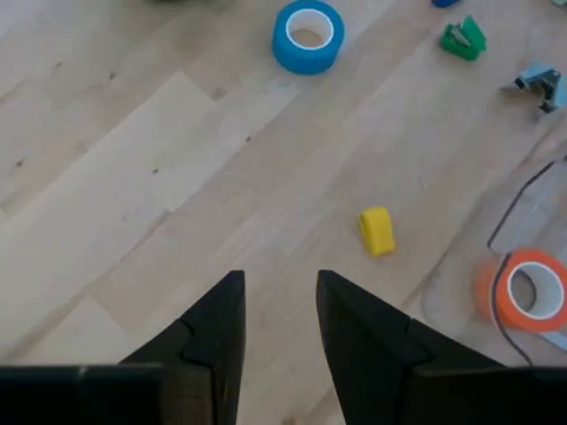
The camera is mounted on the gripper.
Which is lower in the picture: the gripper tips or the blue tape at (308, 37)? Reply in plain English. The gripper tips are lower in the picture.
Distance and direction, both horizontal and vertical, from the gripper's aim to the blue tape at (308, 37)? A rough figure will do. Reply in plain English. 49 mm to the right and 91 mm up to line up with the blue tape at (308, 37).
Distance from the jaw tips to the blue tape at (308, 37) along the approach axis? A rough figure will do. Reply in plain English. 292 mm from the fingertips.
